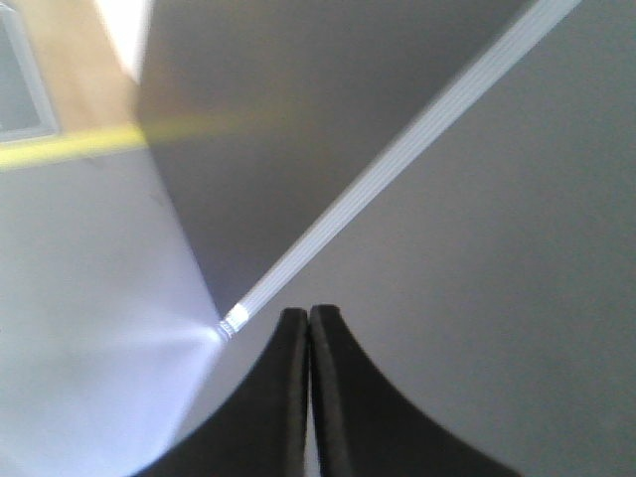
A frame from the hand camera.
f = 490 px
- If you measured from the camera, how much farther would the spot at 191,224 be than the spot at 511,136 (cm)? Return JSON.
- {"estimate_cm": 68.7}
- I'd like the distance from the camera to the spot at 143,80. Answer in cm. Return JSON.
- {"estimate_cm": 109.8}
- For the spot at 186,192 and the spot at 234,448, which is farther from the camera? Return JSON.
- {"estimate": "spot at 186,192"}
